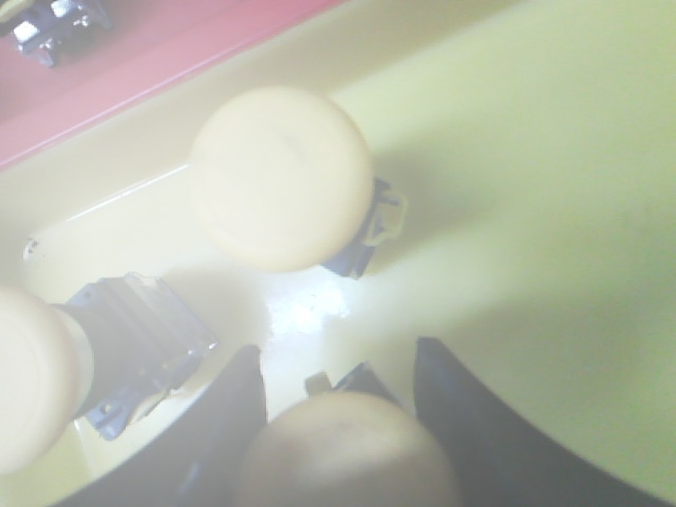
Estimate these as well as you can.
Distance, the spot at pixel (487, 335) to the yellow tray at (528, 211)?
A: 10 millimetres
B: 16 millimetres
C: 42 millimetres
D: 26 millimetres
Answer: C
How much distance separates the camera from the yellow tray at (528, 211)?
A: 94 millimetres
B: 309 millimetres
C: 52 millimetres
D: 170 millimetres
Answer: D
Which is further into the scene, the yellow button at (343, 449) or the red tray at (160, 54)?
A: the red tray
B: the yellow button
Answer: A
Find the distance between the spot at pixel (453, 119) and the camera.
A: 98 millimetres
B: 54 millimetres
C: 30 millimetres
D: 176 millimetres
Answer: D
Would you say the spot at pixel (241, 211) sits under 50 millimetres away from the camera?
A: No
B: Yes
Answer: A
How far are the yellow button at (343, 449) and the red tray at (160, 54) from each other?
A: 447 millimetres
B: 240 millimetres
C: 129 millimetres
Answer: C
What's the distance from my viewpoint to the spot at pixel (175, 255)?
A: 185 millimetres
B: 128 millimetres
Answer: A
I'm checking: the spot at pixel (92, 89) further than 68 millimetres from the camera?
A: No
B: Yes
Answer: B
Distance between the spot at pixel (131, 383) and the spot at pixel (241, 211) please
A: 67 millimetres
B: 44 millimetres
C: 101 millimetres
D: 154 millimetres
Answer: A
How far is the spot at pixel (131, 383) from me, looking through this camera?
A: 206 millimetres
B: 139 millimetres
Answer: B
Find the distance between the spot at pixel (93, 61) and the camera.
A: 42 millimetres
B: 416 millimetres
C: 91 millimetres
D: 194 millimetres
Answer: D
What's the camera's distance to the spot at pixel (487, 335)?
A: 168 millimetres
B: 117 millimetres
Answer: A
